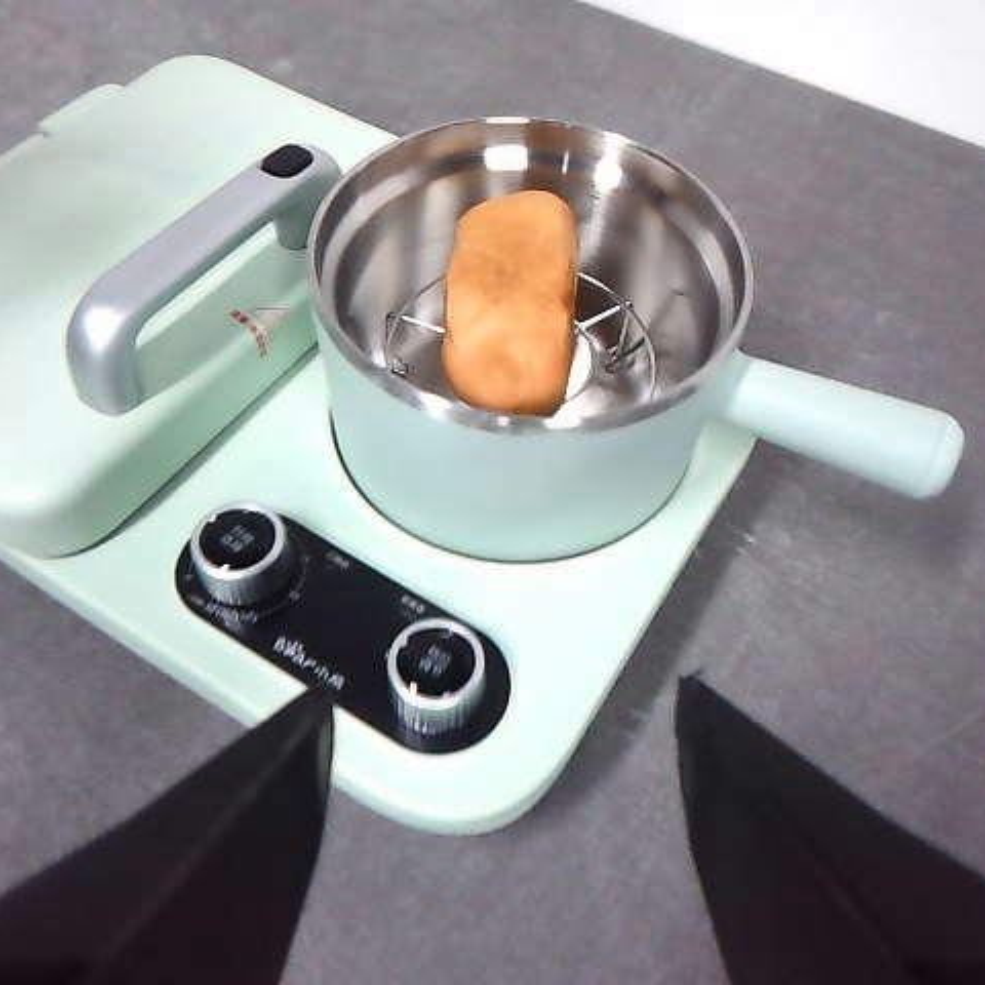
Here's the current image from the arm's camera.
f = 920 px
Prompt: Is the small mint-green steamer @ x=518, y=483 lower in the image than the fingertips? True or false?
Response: False.

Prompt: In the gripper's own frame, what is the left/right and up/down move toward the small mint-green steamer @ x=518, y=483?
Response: 0.4 cm right / 3.8 cm down.

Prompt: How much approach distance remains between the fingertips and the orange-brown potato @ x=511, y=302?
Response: 21.7 cm forward.

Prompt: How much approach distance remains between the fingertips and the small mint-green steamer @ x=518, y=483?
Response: 18.7 cm forward.

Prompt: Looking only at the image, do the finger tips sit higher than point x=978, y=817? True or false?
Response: True.

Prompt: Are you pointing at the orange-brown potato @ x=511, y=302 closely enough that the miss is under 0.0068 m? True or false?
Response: False

